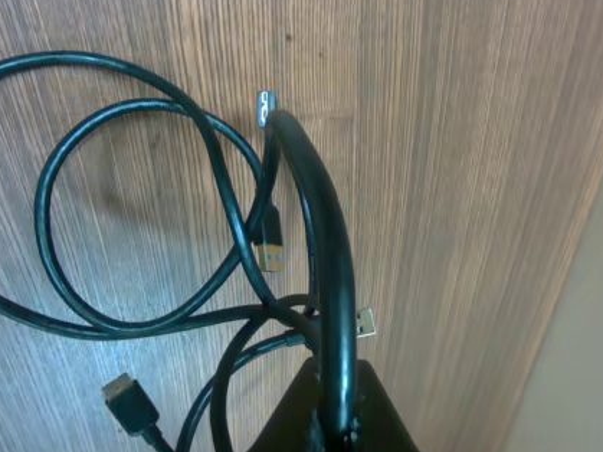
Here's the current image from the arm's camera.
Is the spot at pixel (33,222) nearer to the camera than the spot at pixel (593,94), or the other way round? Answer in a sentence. The nearer one is the spot at pixel (33,222).
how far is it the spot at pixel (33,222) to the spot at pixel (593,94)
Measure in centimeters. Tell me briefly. Close to 40.5 cm.
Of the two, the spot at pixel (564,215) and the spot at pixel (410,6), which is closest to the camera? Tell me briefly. Closer: the spot at pixel (410,6)
